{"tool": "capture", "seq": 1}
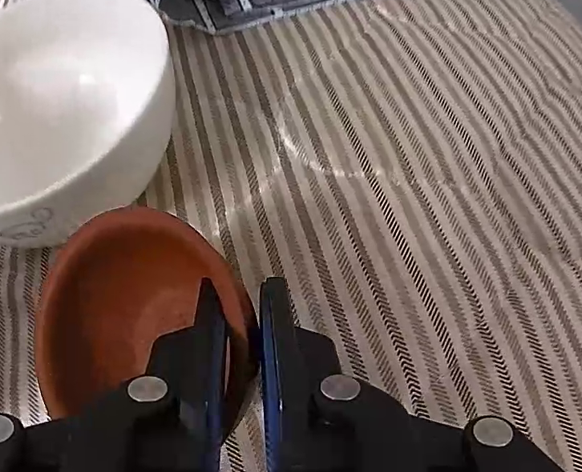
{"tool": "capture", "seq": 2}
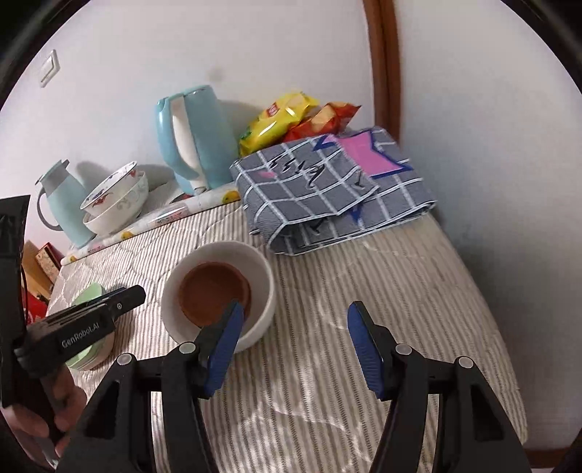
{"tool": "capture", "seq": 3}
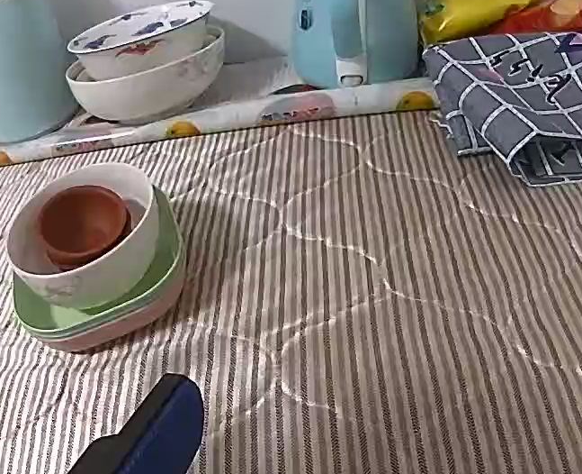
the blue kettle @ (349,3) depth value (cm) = 48.3
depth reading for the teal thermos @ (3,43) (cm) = 57.8
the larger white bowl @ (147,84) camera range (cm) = 55.3
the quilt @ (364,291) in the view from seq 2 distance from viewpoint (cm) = 23.9
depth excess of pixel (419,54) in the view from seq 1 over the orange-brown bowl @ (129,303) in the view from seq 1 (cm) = 10.9
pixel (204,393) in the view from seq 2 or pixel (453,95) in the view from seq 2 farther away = pixel (453,95) in the view from seq 2
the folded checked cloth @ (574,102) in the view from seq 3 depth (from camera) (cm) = 47.2
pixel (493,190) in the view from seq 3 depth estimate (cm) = 44.9
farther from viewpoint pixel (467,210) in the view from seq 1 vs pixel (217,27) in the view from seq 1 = pixel (217,27) in the view from seq 1
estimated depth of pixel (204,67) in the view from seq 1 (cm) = 24.0
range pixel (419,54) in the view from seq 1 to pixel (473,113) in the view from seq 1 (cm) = 4.5
